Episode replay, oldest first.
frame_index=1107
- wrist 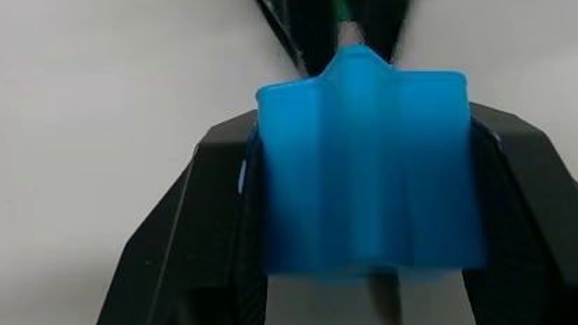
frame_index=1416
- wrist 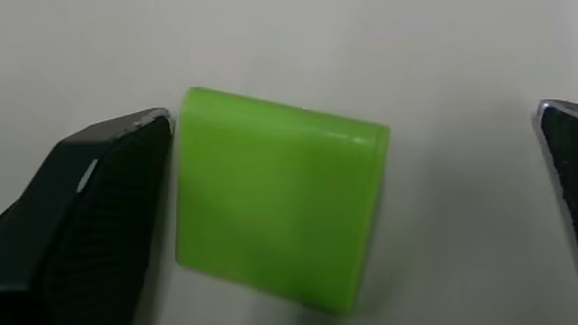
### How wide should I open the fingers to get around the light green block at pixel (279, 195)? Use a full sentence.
For the light green block at pixel (279, 195), the width is 30mm.

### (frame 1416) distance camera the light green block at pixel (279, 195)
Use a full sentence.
The camera sees the light green block at pixel (279, 195) at a depth of 79mm.

